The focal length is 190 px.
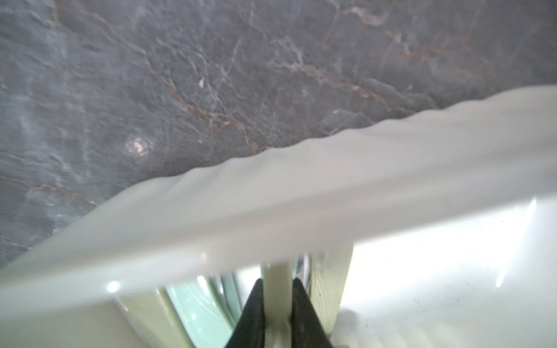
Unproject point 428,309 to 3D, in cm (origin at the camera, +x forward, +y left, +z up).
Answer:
(13.4, -10.6, -8.7)

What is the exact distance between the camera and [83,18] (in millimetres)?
65

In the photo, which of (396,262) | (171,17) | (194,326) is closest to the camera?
(171,17)

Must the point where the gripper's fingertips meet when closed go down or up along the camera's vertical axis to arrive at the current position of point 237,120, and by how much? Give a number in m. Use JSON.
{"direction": "up", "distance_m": 0.072}

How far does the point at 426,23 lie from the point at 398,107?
29 mm

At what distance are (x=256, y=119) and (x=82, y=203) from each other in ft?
0.295

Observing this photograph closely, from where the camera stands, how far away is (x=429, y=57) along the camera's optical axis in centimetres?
7.8

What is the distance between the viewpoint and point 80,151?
0.082 metres

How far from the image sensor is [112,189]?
0.293ft

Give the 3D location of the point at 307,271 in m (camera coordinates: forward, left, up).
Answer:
(0.103, -0.017, -0.047)

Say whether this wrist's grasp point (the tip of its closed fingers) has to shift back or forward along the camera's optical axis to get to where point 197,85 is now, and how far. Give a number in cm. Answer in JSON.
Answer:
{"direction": "back", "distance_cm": 2.0}

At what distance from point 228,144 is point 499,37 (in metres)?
0.116

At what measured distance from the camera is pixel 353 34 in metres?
0.073

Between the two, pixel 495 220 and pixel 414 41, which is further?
pixel 495 220

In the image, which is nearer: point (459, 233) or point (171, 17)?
point (171, 17)

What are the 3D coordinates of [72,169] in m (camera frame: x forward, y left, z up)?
(0.085, 0.089, 0.003)

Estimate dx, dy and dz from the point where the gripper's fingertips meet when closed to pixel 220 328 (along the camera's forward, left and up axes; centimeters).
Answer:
(0.4, 2.8, -2.2)

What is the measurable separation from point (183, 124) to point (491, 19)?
12.6 cm

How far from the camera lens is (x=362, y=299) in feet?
0.423

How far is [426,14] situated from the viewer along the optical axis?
7.2cm

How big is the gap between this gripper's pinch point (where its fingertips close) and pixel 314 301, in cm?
4.1

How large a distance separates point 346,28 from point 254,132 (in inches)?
1.97

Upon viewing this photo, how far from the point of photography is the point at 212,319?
0.095 m

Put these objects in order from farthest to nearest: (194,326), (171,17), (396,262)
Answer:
(396,262) > (194,326) > (171,17)

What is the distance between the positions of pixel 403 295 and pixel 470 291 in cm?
4.4

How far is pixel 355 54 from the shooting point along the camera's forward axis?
0.075 m
